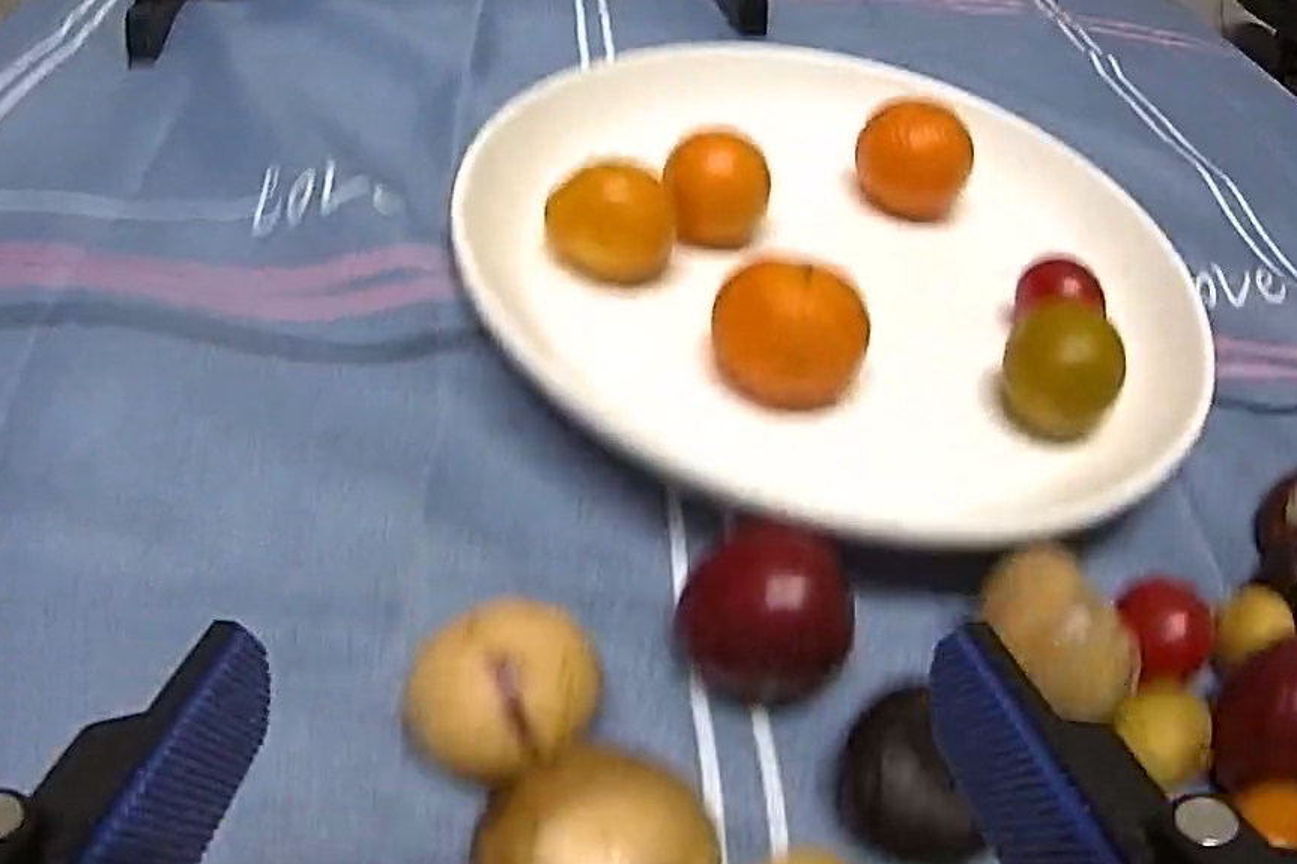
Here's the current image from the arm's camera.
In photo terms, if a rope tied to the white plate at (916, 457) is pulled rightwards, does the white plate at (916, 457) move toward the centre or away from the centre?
away from the centre
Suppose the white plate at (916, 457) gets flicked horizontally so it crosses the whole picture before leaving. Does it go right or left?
left
